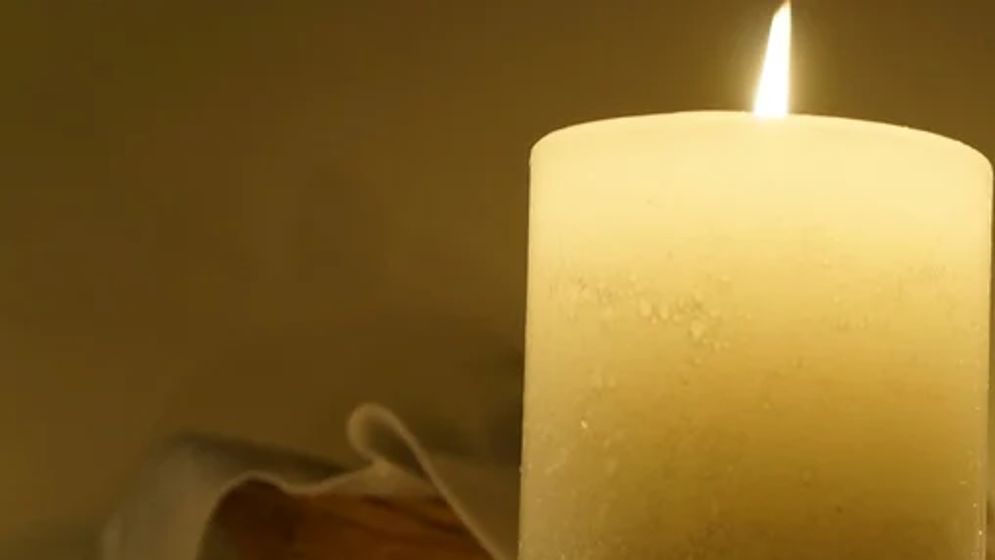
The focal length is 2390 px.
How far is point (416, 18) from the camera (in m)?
0.546
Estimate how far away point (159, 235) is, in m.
0.533
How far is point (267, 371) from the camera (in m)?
0.530
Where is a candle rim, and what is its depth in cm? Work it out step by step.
Pixel: (758, 122)
Opposite edges: (535, 141), (990, 161)
Span in pixels = √((990 - 535)² + (161 - 141)²) = 455 px
Actual span ≈ 7.2 cm
Depth = focal length × actual span / span in pixels = 2390 × 7.2 / 455 = 37.8 cm
